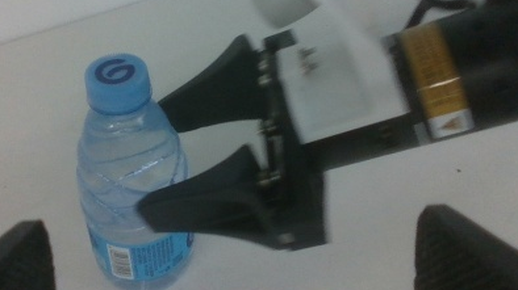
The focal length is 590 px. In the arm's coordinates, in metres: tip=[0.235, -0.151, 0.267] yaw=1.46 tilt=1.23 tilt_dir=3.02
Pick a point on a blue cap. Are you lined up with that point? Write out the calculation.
Blue cap: at (117, 78)
Where the gripper would land if it went straight down: below the image
Gap right in the image ≈ -0.052 m
Gap up in the image ≈ 0.161 m
Image right, in the arm's axes = (cos(yaw), sin(yaw)) = (cos(1.46), sin(1.46)) = (0.111, 0.994)
Image up, in the arm's axes = (-sin(yaw), cos(yaw)) = (-0.994, 0.111)
Move = gap right * image right + gap up * image up = -0.052 * (0.111, 0.994) + 0.161 * (-0.994, 0.111) = (-0.166, -0.034) m
Target = tip + move = (0.235, -0.151) + (-0.166, -0.034) = (0.069, -0.185) m
Distance to move = sqrt((-0.166)^2 + (-0.034)^2) = 0.169 m
Lined up (within 0.02 m)? 0.169 >= 0.02, so no
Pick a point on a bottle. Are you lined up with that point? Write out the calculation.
Bottle: at (132, 158)
Where the gripper would land if it went straight down: below the image
Gap right in the image ≈ -0.047 m
Gap up in the image ≈ 0.146 m
Image right, in the arm's axes = (cos(yaw), sin(yaw)) = (cos(1.46), sin(1.46)) = (0.111, 0.994)
Image up, in the arm's axes = (-sin(yaw), cos(yaw)) = (-0.994, 0.111)
Move = gap right * image right + gap up * image up = -0.047 * (0.111, 0.994) + 0.146 * (-0.994, 0.111) = (-0.150, -0.031) m
Target = tip + move = (0.235, -0.151) + (-0.150, -0.031) = (0.085, -0.182) m
Distance to move = sqrt((-0.150)^2 + (-0.031)^2) = 0.153 m
Lined up (within 0.02 m)? 0.153 >= 0.02, so no
